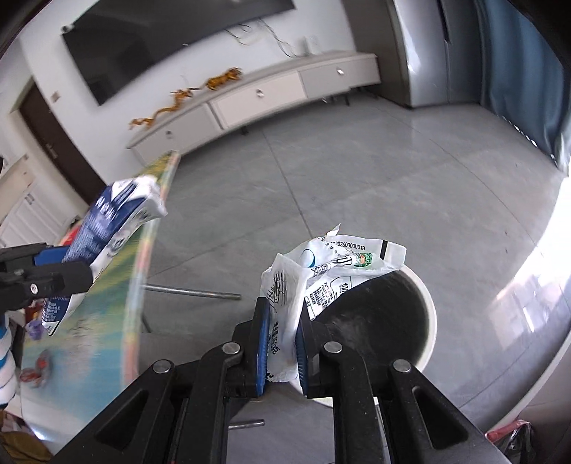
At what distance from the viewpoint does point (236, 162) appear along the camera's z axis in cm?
126.5

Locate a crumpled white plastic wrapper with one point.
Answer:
[320, 271]

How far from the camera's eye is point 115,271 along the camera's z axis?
0.727 ft

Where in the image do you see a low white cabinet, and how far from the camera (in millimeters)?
[261, 99], 1262 millimeters

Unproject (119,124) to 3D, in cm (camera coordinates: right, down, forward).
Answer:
(-128.5, -87.7, 126.3)

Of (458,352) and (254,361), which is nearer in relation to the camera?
(254,361)

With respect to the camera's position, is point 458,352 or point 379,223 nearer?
point 458,352

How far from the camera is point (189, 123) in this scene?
48.80 inches

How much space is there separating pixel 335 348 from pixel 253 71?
69.96 inches

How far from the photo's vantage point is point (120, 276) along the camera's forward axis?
21.2 cm

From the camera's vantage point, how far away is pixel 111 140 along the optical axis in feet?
4.359

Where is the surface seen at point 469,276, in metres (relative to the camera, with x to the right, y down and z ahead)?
(0.553, 0.120, 0.500)

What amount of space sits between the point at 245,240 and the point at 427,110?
1.457 meters

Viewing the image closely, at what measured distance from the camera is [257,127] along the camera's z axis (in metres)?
1.537

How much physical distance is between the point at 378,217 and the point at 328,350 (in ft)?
2.405

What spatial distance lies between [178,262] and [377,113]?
4.728 ft

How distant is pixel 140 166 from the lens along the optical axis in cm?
160.8

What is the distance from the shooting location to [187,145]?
134.6 cm

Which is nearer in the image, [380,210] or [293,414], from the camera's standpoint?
[293,414]

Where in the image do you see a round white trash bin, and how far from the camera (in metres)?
(432,322), 0.257 metres
